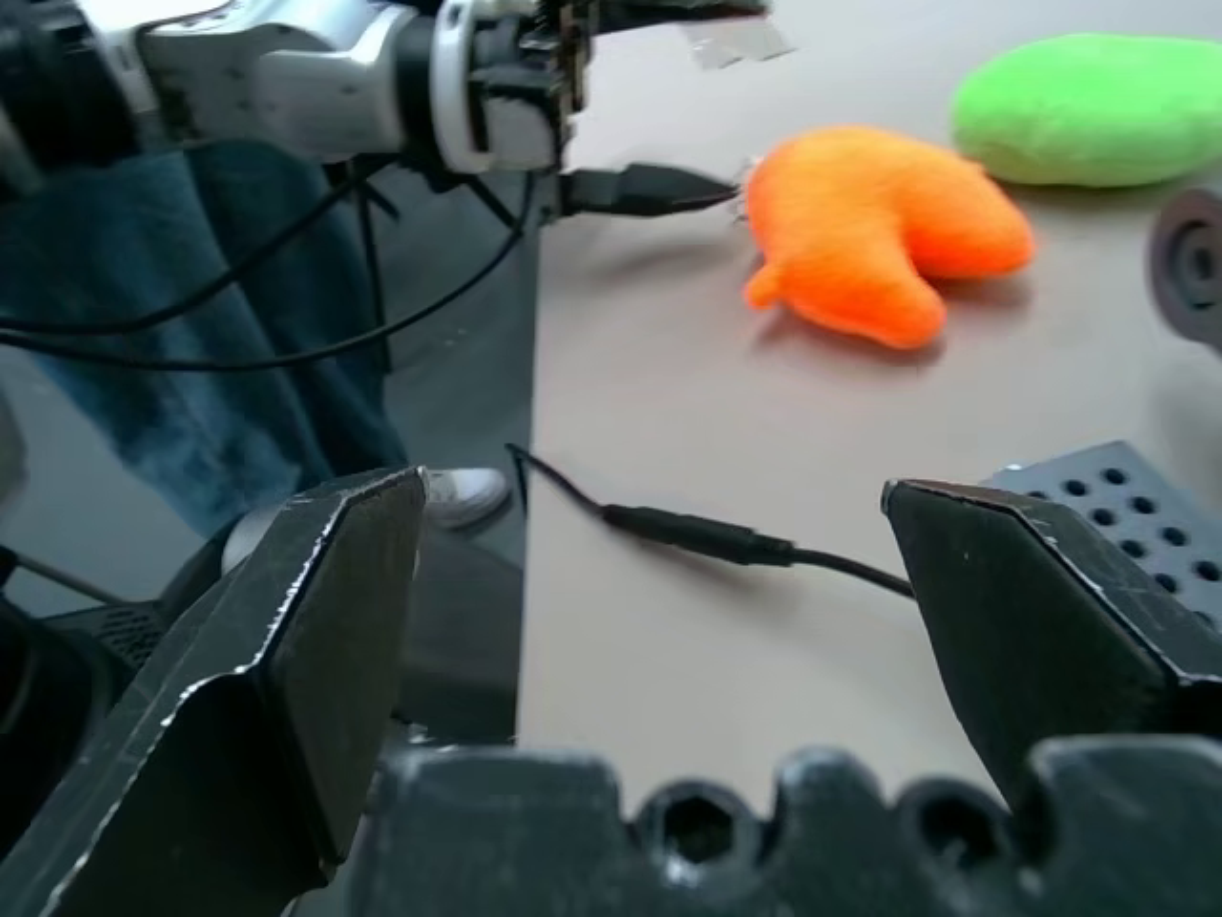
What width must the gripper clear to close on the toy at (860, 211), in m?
0.103 metres
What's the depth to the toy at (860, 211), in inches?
10.9 inches
